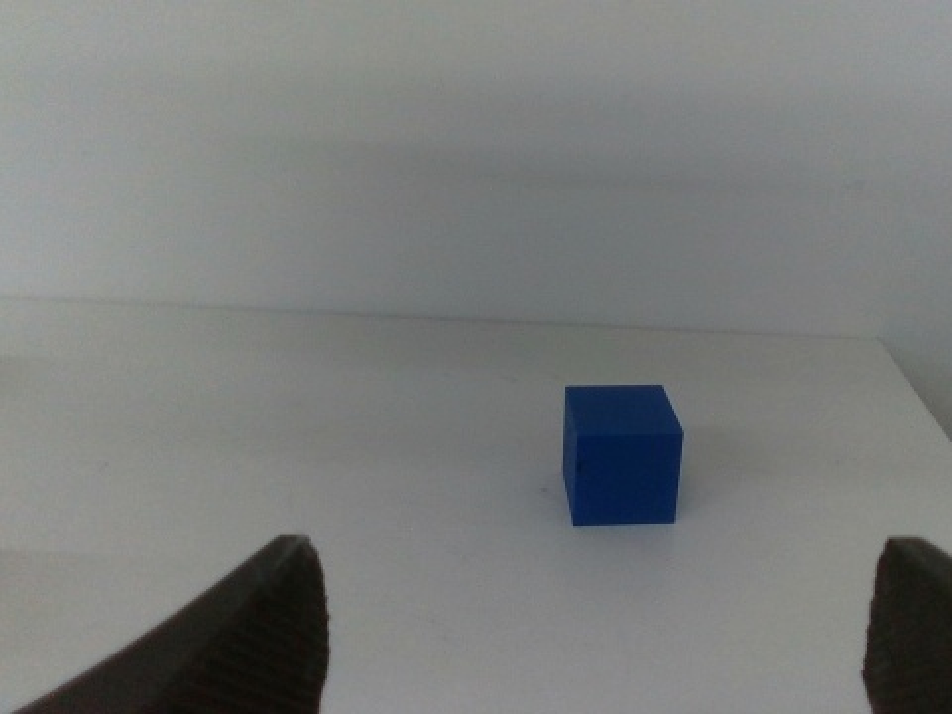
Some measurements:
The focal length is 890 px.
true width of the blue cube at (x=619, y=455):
5.5 cm
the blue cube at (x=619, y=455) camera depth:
41.5 cm
